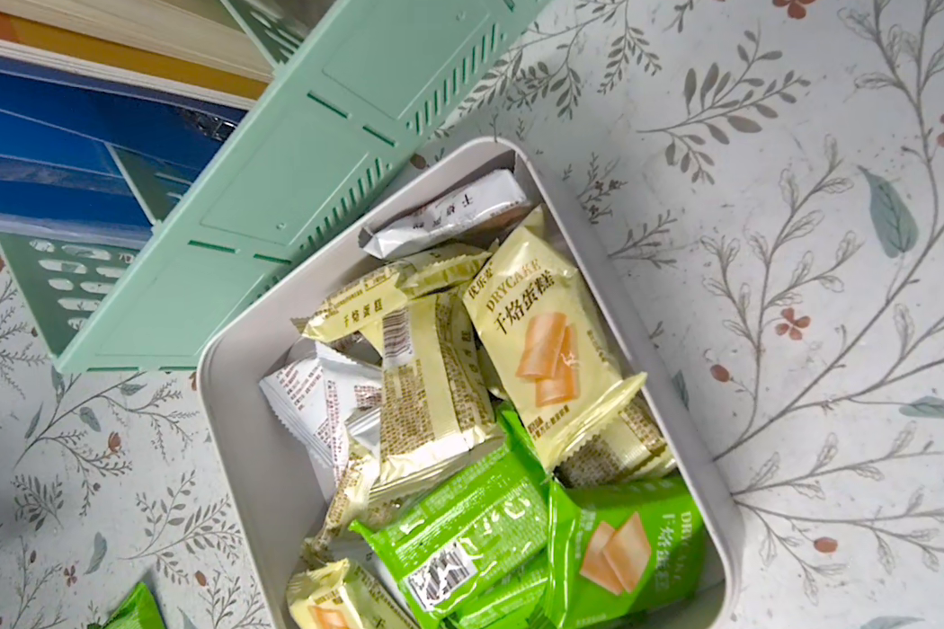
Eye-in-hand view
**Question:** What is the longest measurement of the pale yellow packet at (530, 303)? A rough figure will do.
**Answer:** ~8 centimetres

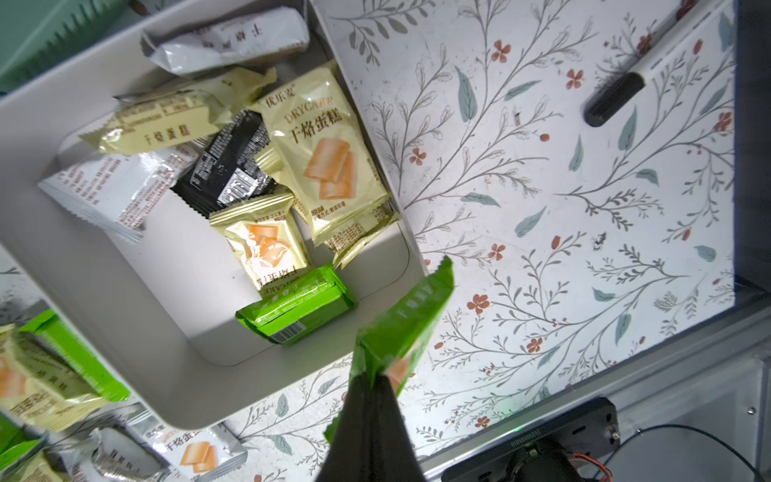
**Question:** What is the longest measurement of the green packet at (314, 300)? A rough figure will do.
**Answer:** ~7 centimetres

